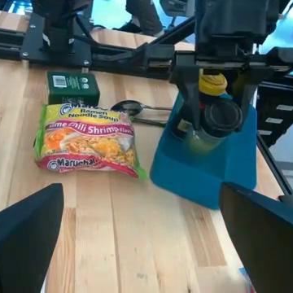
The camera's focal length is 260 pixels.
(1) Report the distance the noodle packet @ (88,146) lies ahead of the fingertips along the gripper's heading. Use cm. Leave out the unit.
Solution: 21.7
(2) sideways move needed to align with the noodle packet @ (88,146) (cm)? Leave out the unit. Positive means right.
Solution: -5.4
